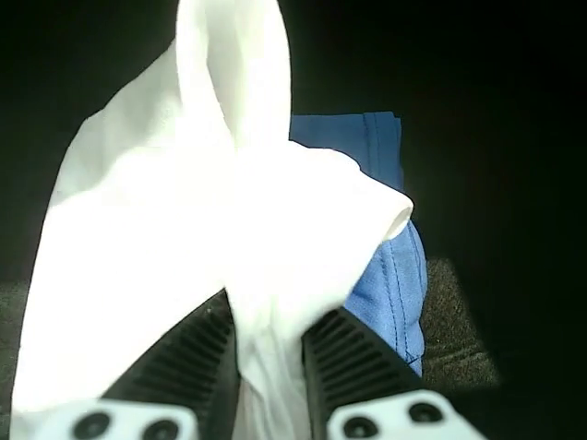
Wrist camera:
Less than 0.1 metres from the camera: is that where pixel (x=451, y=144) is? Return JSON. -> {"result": false}
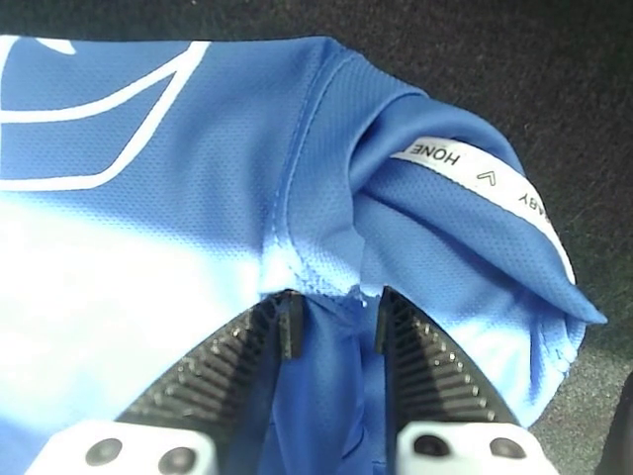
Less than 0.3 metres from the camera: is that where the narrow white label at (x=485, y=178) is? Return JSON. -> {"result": true}
